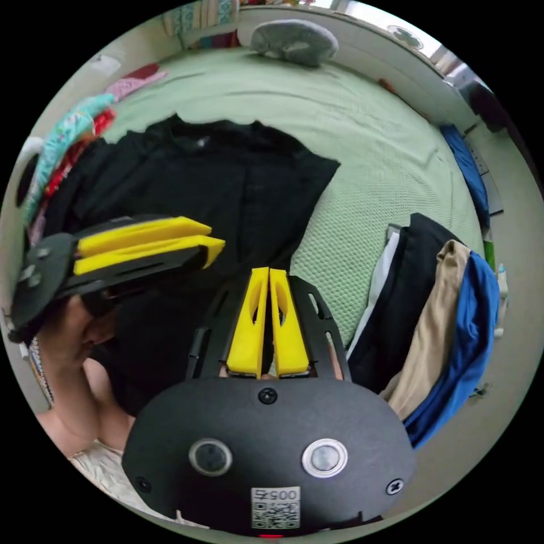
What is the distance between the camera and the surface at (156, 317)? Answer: 16.2 cm
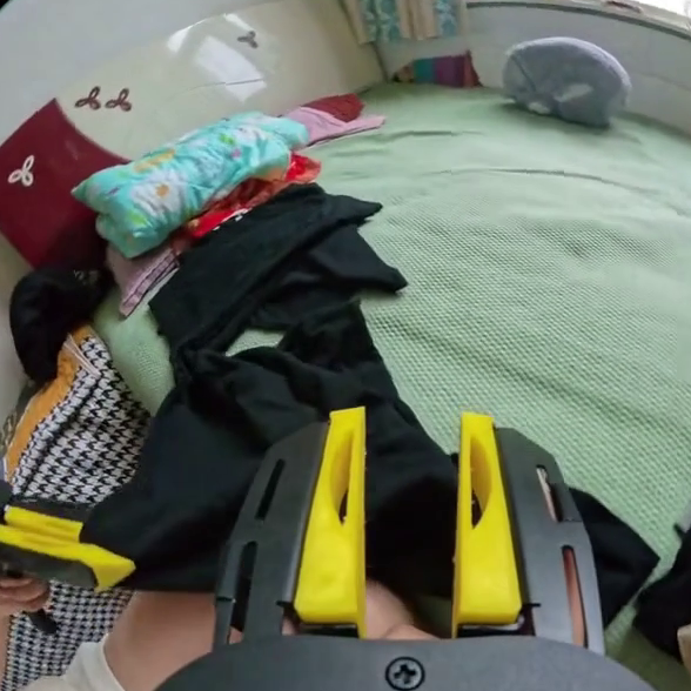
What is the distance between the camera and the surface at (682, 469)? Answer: 15.1 cm
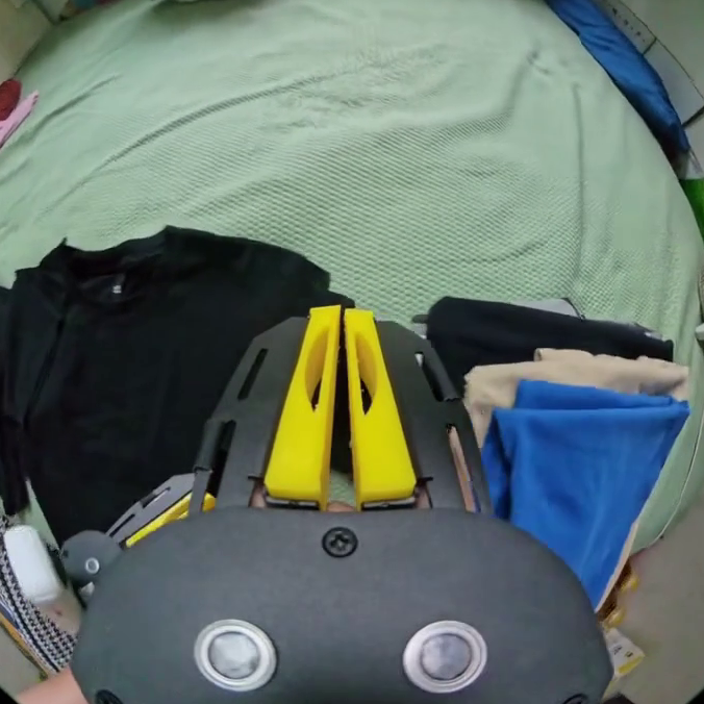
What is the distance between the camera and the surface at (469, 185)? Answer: 26.6 cm
